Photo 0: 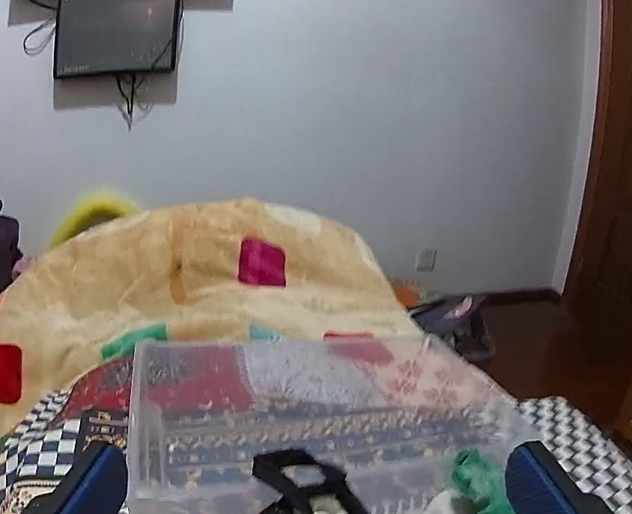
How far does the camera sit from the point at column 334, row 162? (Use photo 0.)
Roughly 167.8 centimeters.
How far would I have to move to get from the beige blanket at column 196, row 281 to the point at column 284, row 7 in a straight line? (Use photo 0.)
Roughly 114.6 centimeters.
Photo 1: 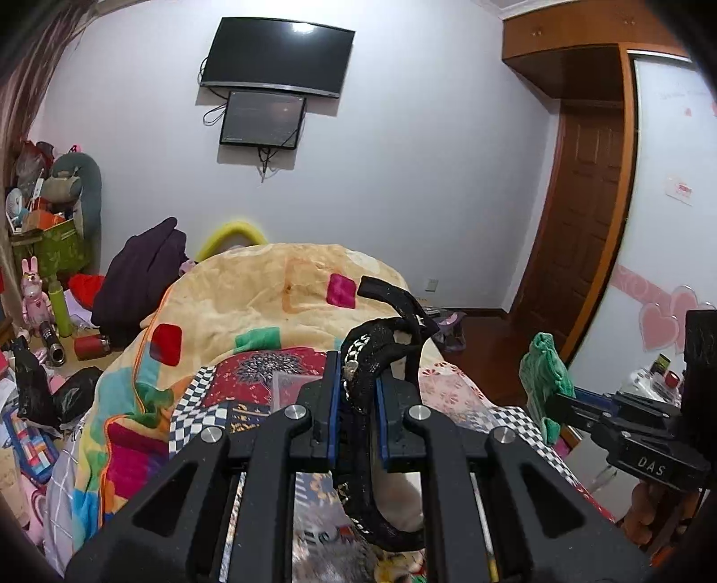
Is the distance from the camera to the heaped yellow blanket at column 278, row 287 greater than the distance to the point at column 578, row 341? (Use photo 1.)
No.
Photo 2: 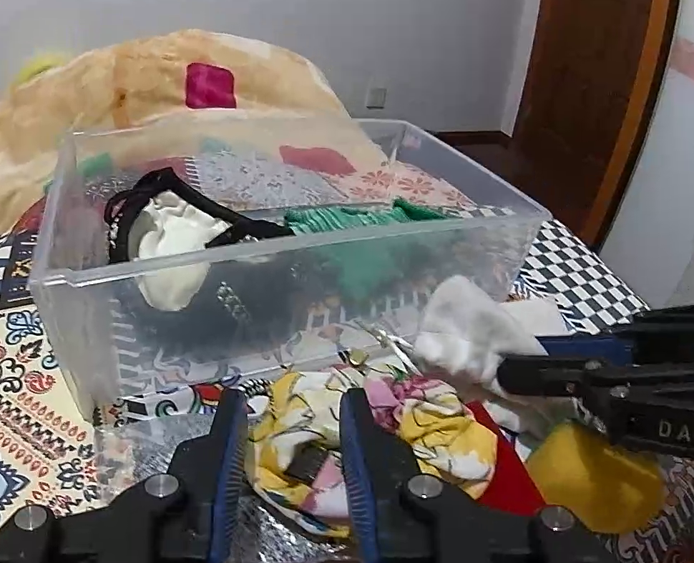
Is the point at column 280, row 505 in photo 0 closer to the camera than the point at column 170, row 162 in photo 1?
Yes.
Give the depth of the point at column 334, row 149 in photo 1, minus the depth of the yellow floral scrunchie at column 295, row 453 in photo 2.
120.6 centimeters.
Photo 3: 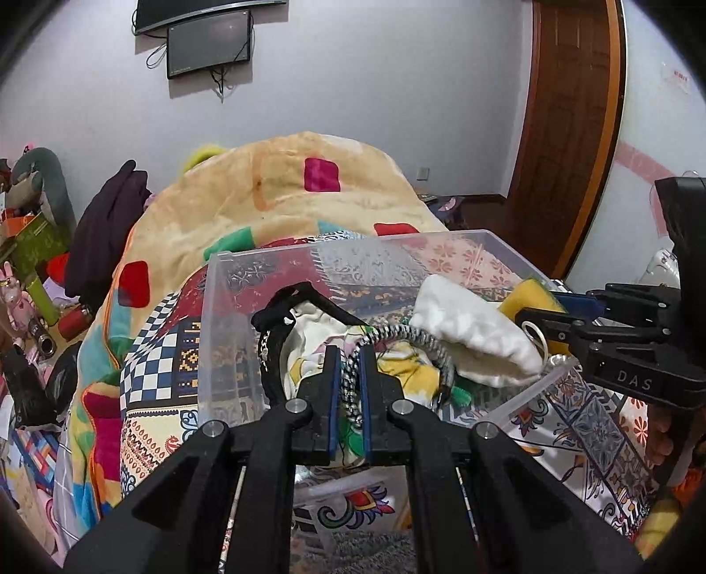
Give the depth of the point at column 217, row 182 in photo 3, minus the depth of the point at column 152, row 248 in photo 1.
-13.4 centimeters.
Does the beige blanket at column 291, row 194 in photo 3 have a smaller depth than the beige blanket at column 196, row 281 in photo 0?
Yes.
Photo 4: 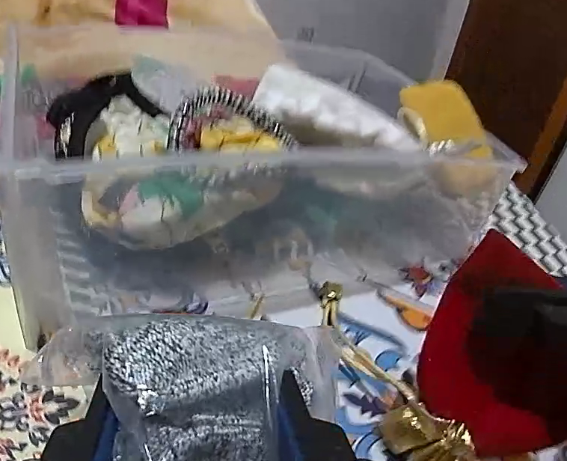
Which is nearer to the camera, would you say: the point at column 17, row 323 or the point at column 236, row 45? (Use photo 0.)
The point at column 17, row 323.
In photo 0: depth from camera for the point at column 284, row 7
Roughly 142.9 centimeters.
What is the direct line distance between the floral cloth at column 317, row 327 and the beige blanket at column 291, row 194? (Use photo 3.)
Roughly 42.5 centimeters.
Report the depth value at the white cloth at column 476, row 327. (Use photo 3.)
Roughly 14.5 centimeters.
